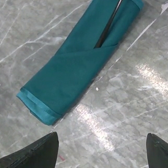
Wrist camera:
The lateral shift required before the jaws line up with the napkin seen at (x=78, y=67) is 4.4 centimetres to the left.
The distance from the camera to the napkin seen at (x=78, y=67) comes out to 32.6 centimetres.
